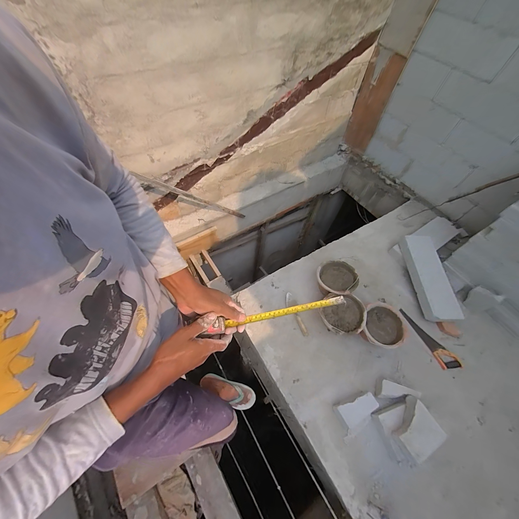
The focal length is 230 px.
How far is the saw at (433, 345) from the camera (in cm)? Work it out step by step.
Edges: (399, 310), (458, 368)
Physical span: about 51.5 cm
Span in the image = sqrt((458 - 399)^2 + (368 - 310)^2) = 83 px
Depth = focal length * physical span / span in the image = 230 * 51.5 / 83 = 142.7 cm
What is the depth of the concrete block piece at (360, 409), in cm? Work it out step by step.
Edges: (340, 419), (375, 397)
Physical span: about 20.7 cm
Span in the image = sqrt((375 - 340)^2 + (419 - 397)^2) = 41 px
Depth = focal length * physical span / span in the image = 230 * 20.7 / 41 = 116.1 cm
